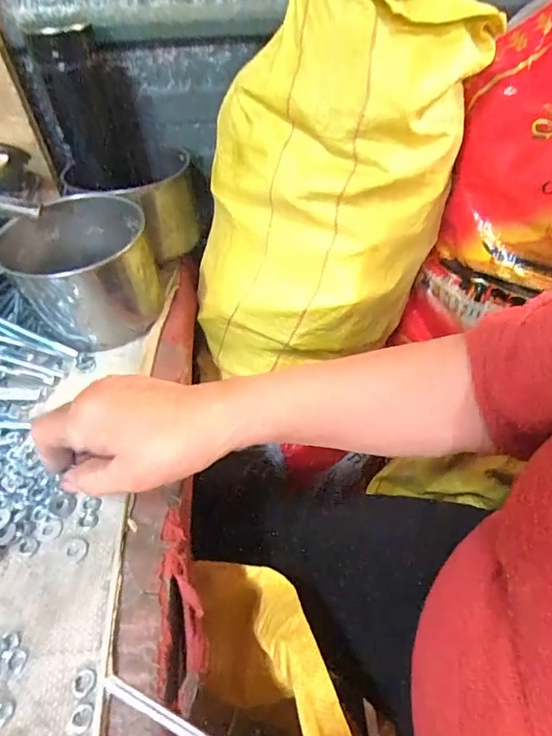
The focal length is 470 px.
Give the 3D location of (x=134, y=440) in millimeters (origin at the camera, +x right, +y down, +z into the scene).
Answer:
(-86, 45, 290)

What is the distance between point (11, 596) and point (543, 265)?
19.72 inches

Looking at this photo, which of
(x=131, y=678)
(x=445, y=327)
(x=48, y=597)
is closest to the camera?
(x=131, y=678)

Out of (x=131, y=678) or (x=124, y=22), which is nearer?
(x=131, y=678)

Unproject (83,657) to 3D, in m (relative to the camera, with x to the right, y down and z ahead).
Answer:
(-0.115, 0.174, 0.279)

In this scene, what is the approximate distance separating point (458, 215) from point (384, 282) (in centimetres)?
9.9

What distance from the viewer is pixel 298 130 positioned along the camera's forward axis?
40.0cm

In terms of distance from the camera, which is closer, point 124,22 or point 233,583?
point 233,583

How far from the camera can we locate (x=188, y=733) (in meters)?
0.208

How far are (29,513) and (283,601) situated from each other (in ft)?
0.679

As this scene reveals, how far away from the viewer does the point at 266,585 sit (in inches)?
15.95

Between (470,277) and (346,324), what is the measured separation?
137mm

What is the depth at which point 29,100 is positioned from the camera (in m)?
0.501

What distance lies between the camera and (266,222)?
450 millimetres

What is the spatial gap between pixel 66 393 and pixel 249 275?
207 millimetres

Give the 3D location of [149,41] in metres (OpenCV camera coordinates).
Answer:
(-0.123, -0.319, 0.482)

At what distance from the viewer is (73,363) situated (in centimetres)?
44.8

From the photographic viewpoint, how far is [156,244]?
521mm

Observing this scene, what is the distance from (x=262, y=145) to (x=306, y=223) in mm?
76

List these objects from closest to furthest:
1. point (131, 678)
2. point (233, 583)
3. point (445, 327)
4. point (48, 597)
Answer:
1. point (131, 678)
2. point (48, 597)
3. point (233, 583)
4. point (445, 327)

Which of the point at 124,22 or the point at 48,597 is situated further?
the point at 124,22

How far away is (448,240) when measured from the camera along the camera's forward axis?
502 millimetres

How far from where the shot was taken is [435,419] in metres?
0.336
